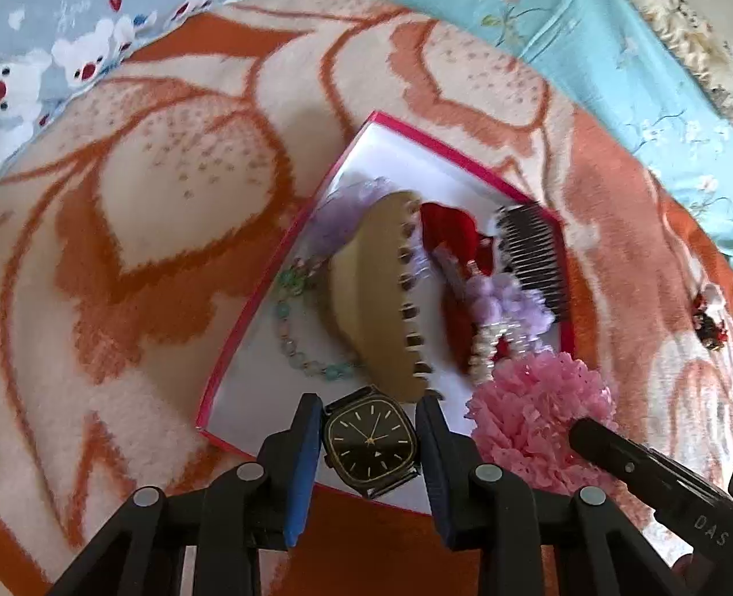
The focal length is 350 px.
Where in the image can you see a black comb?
(534, 253)

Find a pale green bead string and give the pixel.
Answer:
(299,333)

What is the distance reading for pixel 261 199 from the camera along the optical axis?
0.227m

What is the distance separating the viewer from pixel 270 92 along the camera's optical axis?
29.6 cm

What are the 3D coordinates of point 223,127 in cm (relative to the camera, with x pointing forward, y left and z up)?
(25.1, 11.6, 14.1)

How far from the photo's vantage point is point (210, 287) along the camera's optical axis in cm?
18.3

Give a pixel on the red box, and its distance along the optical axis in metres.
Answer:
[265, 305], 0.183 metres

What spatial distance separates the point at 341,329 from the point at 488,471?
103 mm

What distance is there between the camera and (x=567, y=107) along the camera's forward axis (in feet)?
1.382

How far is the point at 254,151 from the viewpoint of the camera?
0.815 ft

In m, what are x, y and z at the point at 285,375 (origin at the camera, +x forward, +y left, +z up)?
(0.174, 0.041, -0.039)

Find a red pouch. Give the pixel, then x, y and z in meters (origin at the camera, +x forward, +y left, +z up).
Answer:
(448, 230), at (0.246, -0.058, 0.048)

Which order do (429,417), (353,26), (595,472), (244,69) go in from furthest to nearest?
(353,26) > (244,69) > (595,472) > (429,417)

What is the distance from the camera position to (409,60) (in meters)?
0.389

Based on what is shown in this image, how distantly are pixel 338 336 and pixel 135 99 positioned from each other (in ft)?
0.937

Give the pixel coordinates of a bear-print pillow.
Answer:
(41, 34)

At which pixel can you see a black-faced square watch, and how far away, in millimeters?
(371, 445), 107 millimeters

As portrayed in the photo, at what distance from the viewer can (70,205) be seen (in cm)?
17.0

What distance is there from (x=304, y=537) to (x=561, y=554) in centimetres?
11.8

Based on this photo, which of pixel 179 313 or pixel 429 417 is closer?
pixel 429 417

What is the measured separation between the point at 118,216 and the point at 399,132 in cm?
23.8

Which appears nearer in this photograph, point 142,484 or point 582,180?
point 142,484

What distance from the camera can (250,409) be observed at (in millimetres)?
158
